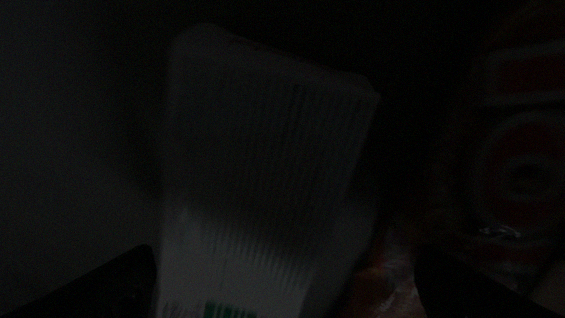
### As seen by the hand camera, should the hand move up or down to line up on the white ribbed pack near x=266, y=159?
up

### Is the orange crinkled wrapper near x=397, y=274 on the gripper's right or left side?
right

